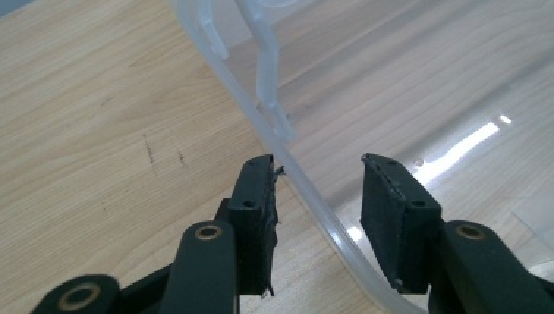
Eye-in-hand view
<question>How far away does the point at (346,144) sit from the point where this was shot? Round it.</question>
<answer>21 centimetres.</answer>
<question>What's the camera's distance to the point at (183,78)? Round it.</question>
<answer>I'd say 27 centimetres.</answer>
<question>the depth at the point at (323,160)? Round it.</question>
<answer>The depth is 21 centimetres.</answer>
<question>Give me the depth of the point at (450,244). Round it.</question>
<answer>Approximately 6 centimetres.</answer>
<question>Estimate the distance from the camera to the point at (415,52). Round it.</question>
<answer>23 centimetres or so.</answer>
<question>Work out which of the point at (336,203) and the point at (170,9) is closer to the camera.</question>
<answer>That's the point at (336,203).</answer>
